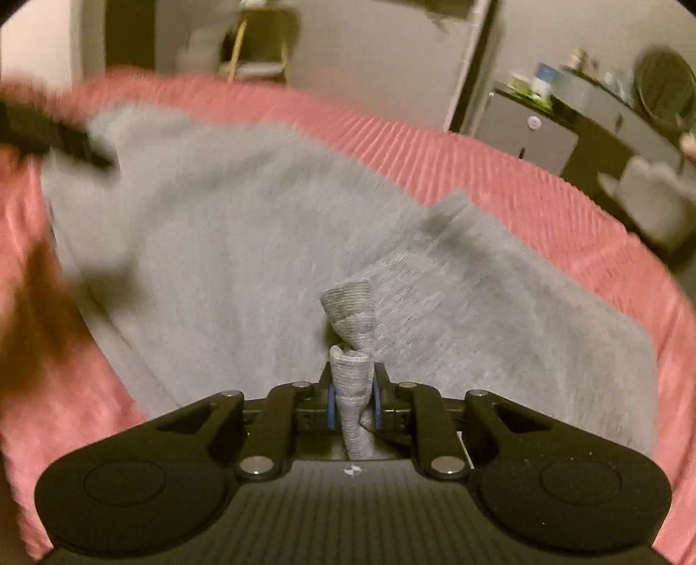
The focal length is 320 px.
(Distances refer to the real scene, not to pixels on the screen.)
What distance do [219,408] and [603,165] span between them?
4.989 ft

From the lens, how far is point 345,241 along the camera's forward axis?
8.66 inches

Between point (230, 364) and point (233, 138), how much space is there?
203mm

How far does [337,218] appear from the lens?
23.0 centimetres

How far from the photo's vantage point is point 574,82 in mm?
846

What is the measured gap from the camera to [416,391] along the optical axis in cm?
9.5

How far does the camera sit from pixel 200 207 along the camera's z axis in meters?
0.222

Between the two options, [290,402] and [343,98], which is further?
[343,98]

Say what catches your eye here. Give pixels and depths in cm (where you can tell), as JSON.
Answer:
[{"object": "pants", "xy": [239, 226], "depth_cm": 21.8}, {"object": "twisted ribbed cuff", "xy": [350, 322]}]

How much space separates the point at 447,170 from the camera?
0.350 m

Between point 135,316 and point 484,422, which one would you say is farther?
point 135,316

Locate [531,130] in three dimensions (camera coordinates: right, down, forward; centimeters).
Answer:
(70.4, -65.7, 101.9)

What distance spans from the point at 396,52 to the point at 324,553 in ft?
6.254

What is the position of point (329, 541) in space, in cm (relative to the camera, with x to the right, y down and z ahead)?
(-0.4, 3.7, 3.8)

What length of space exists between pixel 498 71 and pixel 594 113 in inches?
20.98

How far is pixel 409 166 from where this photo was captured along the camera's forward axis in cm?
34.0

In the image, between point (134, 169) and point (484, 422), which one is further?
point (134, 169)

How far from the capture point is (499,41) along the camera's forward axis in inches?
41.20
